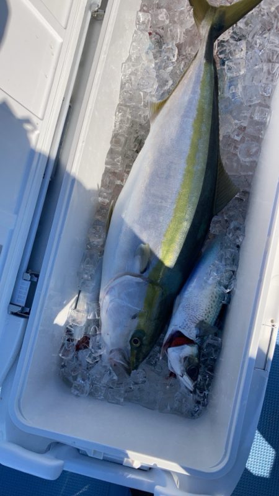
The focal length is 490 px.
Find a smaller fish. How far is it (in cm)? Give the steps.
Position in the image: (195, 314)
Opposite edges: (178, 377), (217, 236)
Apparent size = √((217 - 178)² + (377 - 236)²) = 146 px
Physical size ≈ 29.9 cm
Depth = focal length · physical size / apparent size = 490 · 29.9 / 146 = 100.3 cm
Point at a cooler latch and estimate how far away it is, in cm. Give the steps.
Position in the image: (23, 294)
Opposite edges: (17, 315), (31, 270)
Apparent size = √((31 - 17)² + (315 - 270)²) = 47 px
Physical size ≈ 9.0 cm
Depth = focal length · physical size / apparent size = 490 · 9.0 / 47 = 93.8 cm
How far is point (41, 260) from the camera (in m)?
0.961
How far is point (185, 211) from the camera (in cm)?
97.5
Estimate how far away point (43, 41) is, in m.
0.913
